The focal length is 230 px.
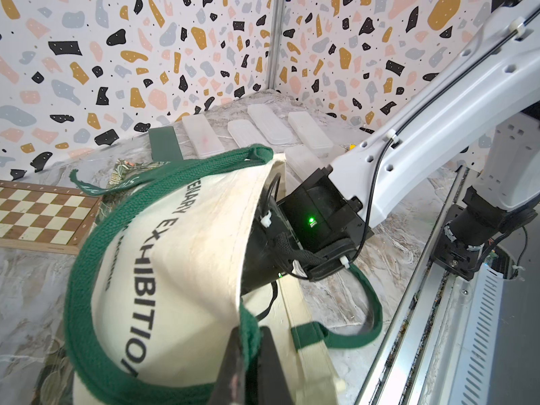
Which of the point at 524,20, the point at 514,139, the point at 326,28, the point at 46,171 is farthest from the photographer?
the point at 326,28

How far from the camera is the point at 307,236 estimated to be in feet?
0.74

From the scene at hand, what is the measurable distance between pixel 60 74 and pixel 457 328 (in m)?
0.87

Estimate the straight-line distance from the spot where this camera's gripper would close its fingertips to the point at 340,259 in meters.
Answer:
0.14

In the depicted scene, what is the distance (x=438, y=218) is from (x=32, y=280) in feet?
2.60

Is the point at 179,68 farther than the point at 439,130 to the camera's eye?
Yes

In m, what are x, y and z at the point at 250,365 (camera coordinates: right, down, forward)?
(-0.007, 0.052, 0.075)

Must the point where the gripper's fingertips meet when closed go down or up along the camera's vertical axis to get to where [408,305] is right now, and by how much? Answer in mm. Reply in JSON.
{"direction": "down", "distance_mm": 112}

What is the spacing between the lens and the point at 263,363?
73mm

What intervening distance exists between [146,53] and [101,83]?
0.14 m

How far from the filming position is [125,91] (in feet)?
1.88

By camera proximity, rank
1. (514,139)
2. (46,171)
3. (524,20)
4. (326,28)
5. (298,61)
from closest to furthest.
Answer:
(524,20) → (514,139) → (46,171) → (326,28) → (298,61)

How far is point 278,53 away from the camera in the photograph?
92.7 centimetres

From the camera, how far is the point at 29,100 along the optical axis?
0.44m

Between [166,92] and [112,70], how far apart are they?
14.7 centimetres

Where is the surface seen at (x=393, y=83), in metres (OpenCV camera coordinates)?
(0.377, -0.340, 0.741)

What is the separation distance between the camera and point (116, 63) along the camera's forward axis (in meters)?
0.53

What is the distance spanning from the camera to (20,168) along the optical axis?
0.47 metres

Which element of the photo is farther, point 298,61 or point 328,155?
point 298,61

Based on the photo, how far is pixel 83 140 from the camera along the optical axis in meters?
0.55

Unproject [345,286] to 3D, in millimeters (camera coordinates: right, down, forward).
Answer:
(128, 137, 399)

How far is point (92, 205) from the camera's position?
0.40 metres

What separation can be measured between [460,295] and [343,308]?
0.23m

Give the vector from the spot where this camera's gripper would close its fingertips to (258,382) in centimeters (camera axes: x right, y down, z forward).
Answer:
(0.2, -0.1, -2.4)

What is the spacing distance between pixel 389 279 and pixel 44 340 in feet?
1.77

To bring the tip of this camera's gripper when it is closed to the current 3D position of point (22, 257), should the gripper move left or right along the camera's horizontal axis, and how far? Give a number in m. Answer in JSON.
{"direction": "left", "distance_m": 0.404}

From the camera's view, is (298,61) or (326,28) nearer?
(326,28)
